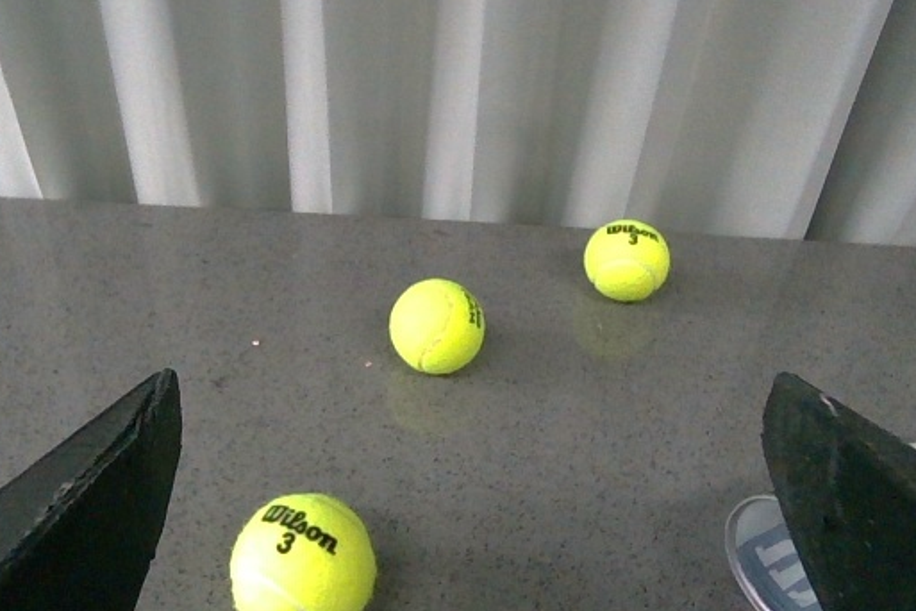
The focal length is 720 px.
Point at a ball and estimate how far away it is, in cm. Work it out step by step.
Location: (304, 570)
Endpoints: (231, 570), (375, 570)
Apparent size = 375 - 231 = 144 px
True size ≈ 6.6 cm
Distance from the camera = focal length · true size / apparent size = 720 · 6.6 / 144 = 33.0 cm
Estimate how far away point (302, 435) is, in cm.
45.1
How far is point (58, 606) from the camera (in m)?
0.070
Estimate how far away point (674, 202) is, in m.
0.710
